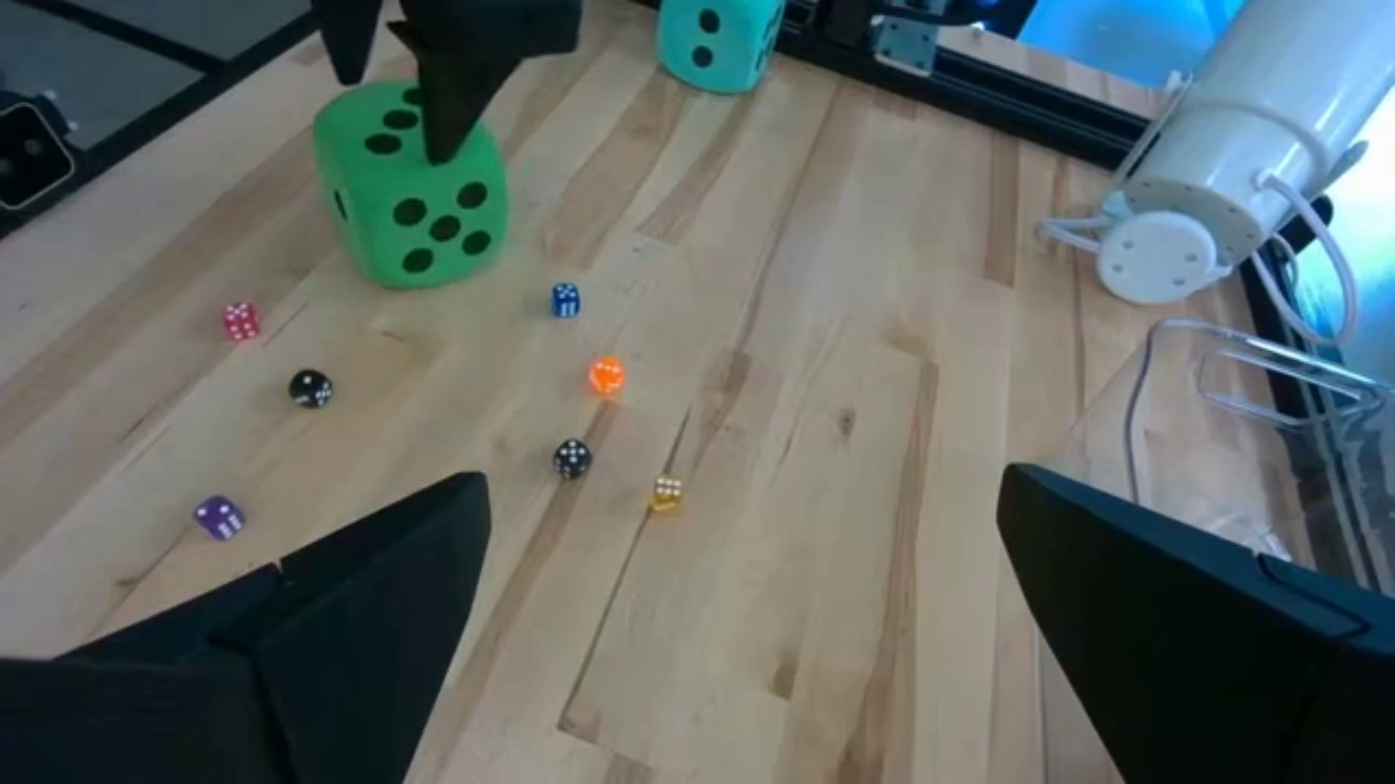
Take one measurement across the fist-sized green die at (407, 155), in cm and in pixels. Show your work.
Real size ≈ 10.3 cm
Edge pixels: (385, 83), (447, 283)
Size in the image = √((447 − 385)² + (283 − 83)²) = 209 px
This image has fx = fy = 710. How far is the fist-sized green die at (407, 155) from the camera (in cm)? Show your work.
Depth = focal length × real size ÷ size in the image = 710 × 10.3 ÷ 209 = 35.0 cm
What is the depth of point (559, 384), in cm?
37.3
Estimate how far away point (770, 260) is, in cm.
46.0
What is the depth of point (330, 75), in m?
0.49
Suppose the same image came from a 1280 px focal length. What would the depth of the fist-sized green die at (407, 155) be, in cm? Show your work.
Depth = focal length × real size ÷ size in the image = 1280 × 10.3 ÷ 209 = 63.1 cm
